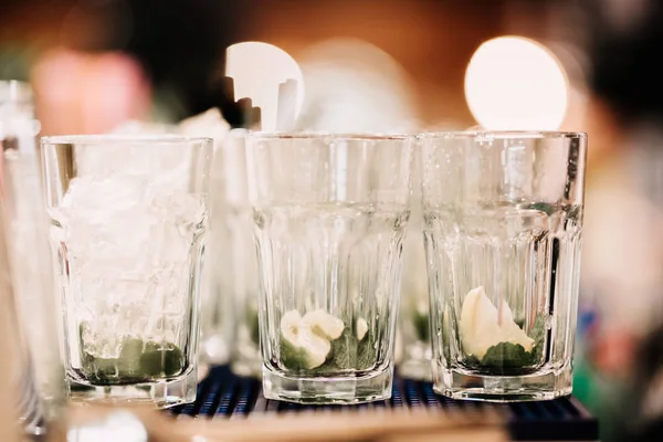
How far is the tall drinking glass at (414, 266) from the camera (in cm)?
92.4
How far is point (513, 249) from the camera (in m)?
0.817
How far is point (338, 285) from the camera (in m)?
0.813
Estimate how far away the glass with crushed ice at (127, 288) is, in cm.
80.3
